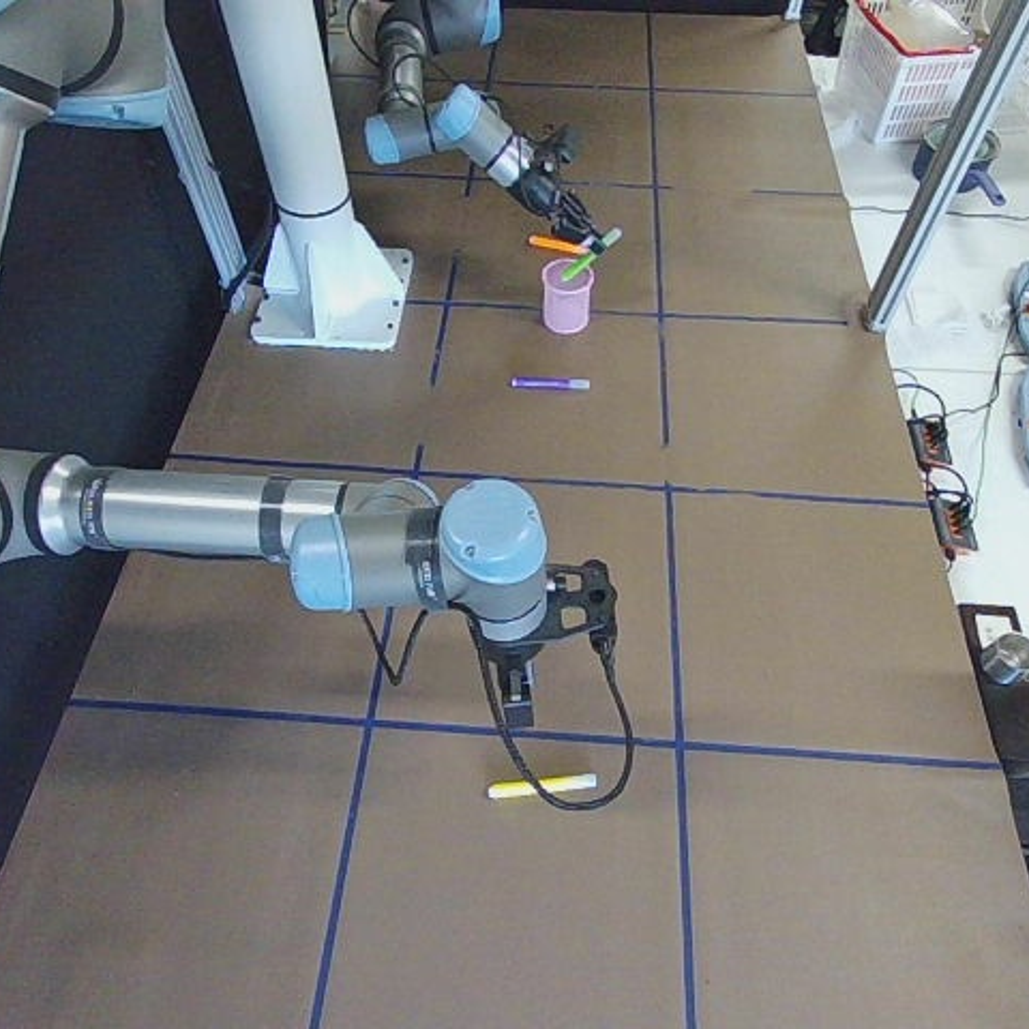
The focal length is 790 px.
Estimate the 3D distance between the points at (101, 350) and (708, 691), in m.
1.027
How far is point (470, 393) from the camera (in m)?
1.351
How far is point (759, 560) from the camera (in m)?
1.163
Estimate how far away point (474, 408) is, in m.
1.338
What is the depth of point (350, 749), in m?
1.004
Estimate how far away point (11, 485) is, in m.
0.701
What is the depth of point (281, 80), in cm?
109.5
